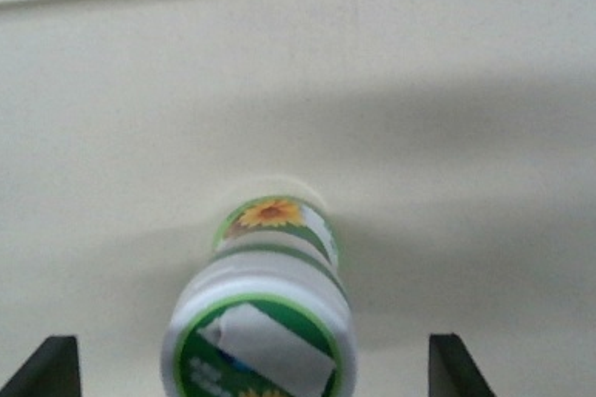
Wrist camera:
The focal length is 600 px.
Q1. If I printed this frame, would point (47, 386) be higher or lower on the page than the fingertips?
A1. lower

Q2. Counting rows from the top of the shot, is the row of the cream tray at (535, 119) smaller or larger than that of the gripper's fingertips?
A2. smaller

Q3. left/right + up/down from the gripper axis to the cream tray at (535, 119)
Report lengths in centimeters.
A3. 10.3 cm right and 4.9 cm up

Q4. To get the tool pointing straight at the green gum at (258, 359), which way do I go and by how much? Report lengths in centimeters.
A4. 0.0 cm right and 0.5 cm down

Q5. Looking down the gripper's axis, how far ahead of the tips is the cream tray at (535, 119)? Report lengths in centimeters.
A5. 8.5 cm

